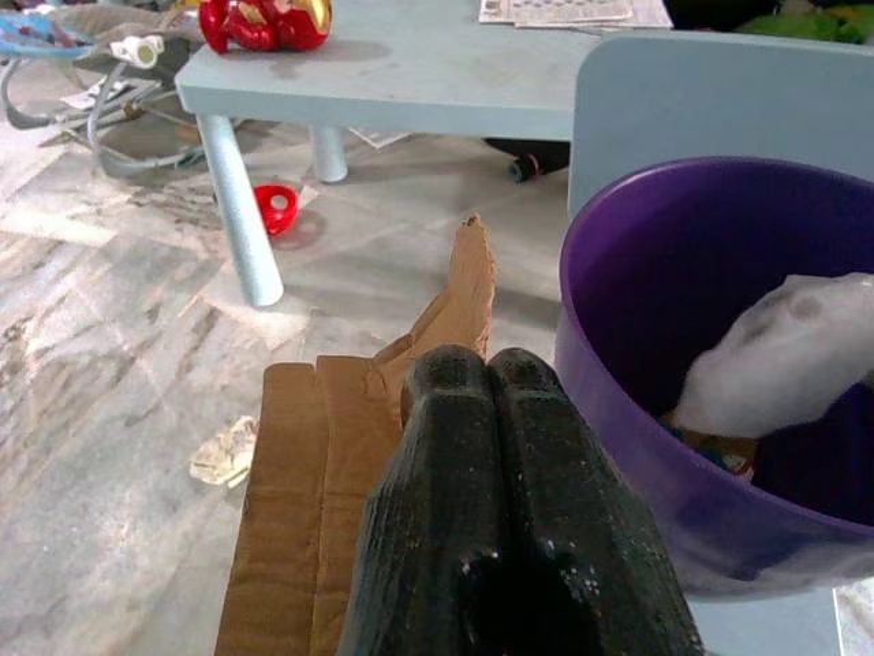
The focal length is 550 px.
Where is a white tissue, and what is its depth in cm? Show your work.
Location: (799, 347)
Opposite edges: (773, 291), (773, 431)
Size in pixels = 431 − 291 = 140 px
Real size ≈ 9.1 cm
Distance from the camera = focal length × real size / size in pixels = 550 × 9.1 / 140 = 35.8 cm
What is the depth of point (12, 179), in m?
1.43
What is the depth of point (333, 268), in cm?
119.9
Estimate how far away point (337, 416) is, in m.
0.15
